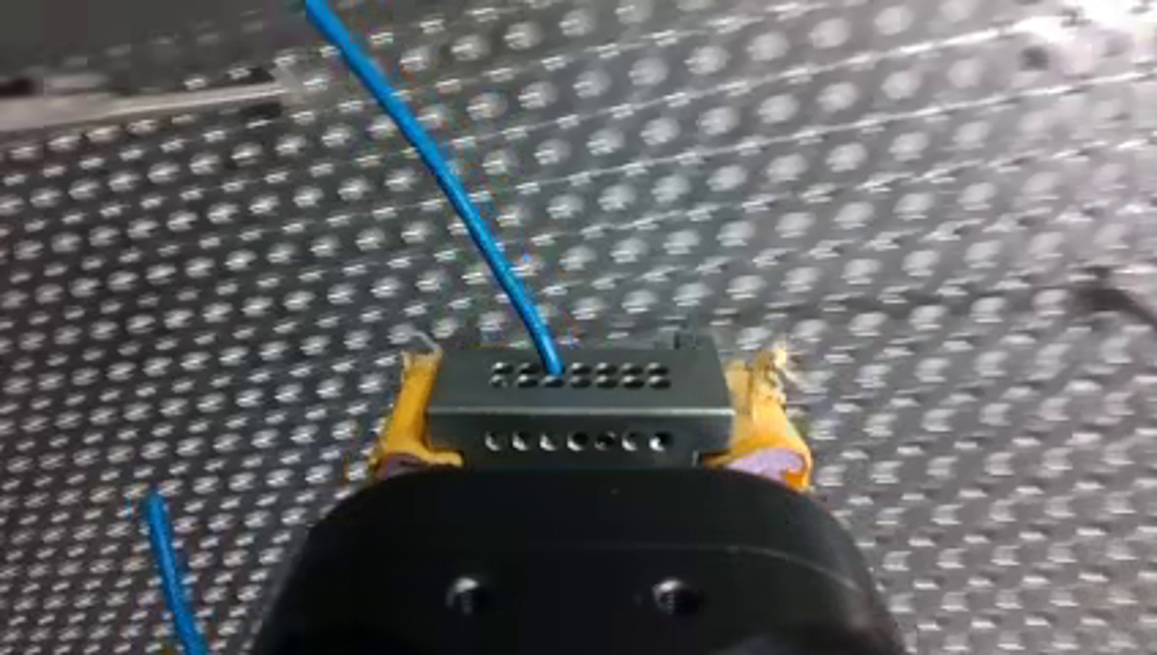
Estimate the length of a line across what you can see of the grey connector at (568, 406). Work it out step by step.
True size ≈ 4.3 cm
Edges: (426, 411), (729, 401)
Apparent size = √((729 - 426)² + (411 - 401)²) = 303 px
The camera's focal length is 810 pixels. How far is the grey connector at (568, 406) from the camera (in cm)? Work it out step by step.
Depth = focal length × true size / apparent size = 810 × 4.3 / 303 = 11.5 cm
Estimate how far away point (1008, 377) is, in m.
0.29
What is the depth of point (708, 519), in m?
0.08
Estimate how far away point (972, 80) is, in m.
0.26
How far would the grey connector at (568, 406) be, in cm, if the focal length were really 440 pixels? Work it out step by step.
Depth = focal length × true size / apparent size = 440 × 4.3 / 303 = 6.2 cm
